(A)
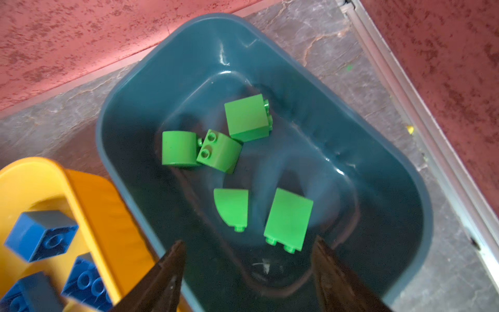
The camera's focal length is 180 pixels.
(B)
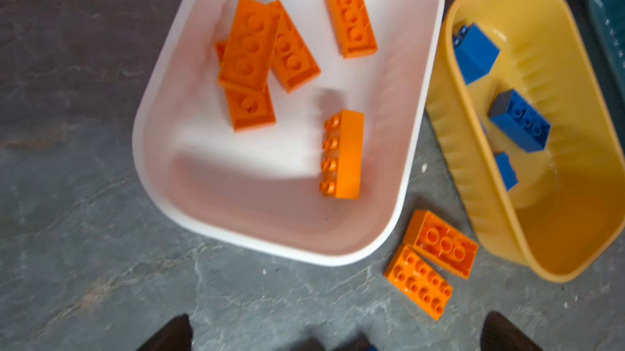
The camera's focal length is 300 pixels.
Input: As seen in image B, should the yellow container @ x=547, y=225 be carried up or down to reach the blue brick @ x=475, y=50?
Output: up
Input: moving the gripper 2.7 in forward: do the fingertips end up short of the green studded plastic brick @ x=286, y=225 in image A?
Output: No
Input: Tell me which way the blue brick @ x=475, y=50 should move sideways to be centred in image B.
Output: left
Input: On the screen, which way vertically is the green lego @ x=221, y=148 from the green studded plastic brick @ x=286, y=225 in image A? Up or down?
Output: up
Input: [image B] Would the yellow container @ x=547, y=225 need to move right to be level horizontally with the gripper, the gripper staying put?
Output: No
